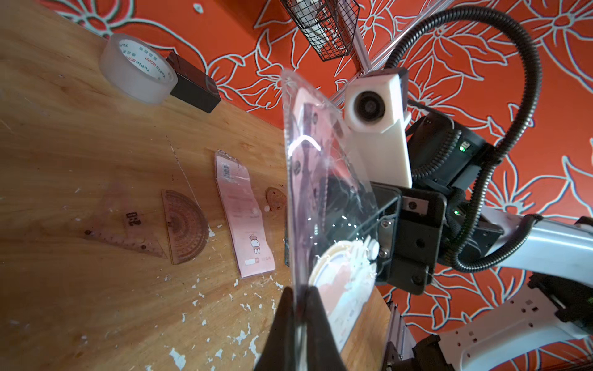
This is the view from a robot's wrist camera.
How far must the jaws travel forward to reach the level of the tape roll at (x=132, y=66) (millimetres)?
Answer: About 287 mm along the axis.
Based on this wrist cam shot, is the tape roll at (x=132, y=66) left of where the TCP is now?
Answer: yes
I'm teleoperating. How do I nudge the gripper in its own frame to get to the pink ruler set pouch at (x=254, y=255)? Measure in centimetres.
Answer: Shift 7.5 cm left, 17.1 cm down and 19.0 cm forward.
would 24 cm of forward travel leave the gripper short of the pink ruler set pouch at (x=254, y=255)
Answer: no
